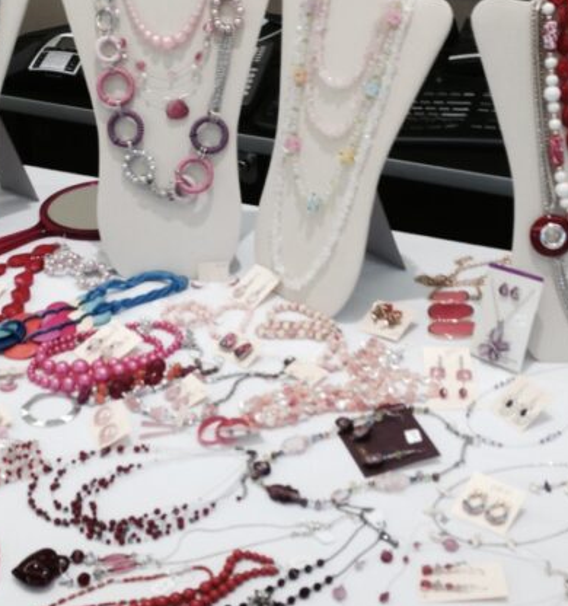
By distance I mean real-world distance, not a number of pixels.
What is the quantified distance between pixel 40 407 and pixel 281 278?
413 millimetres

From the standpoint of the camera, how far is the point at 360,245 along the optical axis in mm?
1348

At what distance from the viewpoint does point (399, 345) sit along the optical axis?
1.35 meters

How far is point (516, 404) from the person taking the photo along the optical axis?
1.21 metres

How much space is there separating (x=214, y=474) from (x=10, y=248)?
2.26 feet

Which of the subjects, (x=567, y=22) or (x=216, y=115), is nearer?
(x=567, y=22)

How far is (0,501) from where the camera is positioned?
1072 millimetres

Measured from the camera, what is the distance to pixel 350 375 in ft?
4.21

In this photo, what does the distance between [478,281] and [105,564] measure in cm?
76

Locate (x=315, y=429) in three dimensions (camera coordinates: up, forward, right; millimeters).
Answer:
(-160, 1201, 40)

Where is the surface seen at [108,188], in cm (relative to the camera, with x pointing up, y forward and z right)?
(18, 148, -27)

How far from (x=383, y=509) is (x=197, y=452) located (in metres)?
0.24

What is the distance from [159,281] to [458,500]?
0.63 meters

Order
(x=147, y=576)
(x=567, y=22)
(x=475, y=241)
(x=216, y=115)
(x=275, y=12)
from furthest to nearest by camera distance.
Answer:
(x=275, y=12), (x=475, y=241), (x=216, y=115), (x=567, y=22), (x=147, y=576)

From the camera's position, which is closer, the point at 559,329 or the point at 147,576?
the point at 147,576

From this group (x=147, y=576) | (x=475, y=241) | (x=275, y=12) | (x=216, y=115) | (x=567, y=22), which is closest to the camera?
(x=147, y=576)

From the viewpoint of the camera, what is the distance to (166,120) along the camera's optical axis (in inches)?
56.8

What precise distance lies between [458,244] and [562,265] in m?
0.38

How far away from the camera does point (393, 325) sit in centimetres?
137

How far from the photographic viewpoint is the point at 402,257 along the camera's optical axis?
1.57 meters

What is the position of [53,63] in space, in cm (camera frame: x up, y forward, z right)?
(54, 215, -52)

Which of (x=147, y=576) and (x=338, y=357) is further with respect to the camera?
(x=338, y=357)

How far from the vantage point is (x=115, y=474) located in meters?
1.11
